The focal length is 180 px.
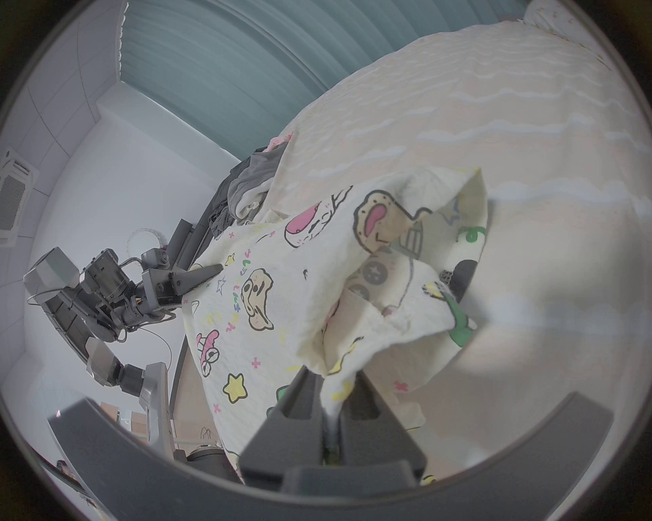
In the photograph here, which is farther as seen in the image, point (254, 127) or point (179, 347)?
point (179, 347)

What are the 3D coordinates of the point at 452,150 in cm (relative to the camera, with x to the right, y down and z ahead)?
(10.9, -9.4, 11.4)

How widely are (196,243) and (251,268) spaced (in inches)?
92.18

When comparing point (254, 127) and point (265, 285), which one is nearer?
point (265, 285)

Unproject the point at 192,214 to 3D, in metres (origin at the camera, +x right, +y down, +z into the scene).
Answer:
(-1.702, -0.595, 1.876)

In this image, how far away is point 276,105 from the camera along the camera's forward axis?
1.250 metres

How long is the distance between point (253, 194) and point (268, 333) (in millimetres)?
398

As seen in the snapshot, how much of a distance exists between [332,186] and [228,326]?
0.643 ft

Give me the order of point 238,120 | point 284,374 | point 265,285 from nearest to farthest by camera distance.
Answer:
point 284,374 < point 265,285 < point 238,120

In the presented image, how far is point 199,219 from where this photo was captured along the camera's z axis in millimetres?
1890

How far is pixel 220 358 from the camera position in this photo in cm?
11.6

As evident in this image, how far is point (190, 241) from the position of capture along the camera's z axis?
1.841m

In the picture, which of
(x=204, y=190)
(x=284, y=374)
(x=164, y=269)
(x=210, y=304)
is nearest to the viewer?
(x=284, y=374)

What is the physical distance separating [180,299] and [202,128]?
261.9cm

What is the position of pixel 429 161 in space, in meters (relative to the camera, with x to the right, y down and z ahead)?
(0.091, -0.087, 0.128)

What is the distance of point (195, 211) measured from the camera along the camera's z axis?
6.234ft

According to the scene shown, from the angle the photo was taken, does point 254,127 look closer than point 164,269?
No

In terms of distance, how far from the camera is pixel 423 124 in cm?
15.0

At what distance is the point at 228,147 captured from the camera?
1.882 metres

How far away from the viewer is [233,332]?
0.128 metres

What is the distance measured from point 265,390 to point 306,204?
0.712 feet

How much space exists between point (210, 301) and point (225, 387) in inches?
3.78

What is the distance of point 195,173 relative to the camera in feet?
5.858
